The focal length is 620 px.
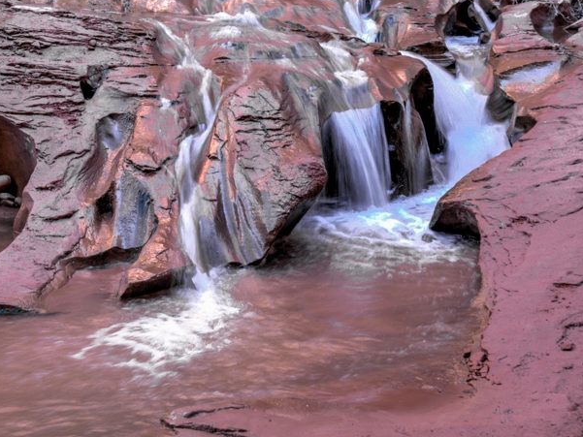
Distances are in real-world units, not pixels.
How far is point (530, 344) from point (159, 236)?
2757 mm

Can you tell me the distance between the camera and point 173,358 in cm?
372

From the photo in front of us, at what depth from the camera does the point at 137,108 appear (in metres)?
5.57

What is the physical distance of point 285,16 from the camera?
7.46 m

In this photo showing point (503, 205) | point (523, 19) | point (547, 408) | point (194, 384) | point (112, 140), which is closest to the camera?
point (547, 408)

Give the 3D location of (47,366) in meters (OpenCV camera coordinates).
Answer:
(-1.44, 0.88, 3.53)

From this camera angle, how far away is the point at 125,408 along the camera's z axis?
314cm

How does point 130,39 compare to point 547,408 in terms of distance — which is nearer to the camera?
point 547,408

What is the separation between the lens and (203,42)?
6.44 metres

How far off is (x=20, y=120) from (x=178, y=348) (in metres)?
2.97

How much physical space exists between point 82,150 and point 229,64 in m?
1.68

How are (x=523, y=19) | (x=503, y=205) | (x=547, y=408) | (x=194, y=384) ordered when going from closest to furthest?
(x=547, y=408) → (x=194, y=384) → (x=503, y=205) → (x=523, y=19)

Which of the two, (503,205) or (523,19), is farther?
(523,19)

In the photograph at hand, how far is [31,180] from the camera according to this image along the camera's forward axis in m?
5.22

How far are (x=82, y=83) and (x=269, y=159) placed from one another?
214 centimetres

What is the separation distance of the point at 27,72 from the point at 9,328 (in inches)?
114

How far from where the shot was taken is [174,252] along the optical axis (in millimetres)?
4736

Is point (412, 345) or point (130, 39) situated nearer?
point (412, 345)

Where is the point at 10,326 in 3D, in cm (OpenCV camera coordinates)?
(-192, 74, 405)

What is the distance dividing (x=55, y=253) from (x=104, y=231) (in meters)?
0.43

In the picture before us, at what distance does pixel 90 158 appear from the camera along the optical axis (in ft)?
17.6

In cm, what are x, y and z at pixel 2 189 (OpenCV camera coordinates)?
(-292, -29, 598)

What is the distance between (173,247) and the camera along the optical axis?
476 cm
